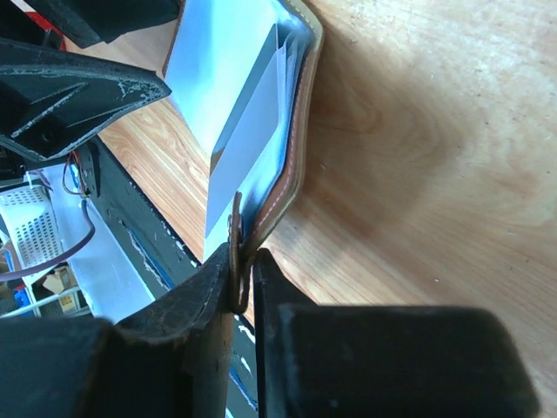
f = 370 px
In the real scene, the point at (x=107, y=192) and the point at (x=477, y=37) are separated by 41 cm, point to point.
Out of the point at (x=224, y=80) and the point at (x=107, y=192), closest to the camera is the point at (x=224, y=80).
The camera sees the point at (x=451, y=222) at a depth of 12 cm.
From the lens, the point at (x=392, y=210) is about 14 cm away.
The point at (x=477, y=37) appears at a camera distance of 10 cm.
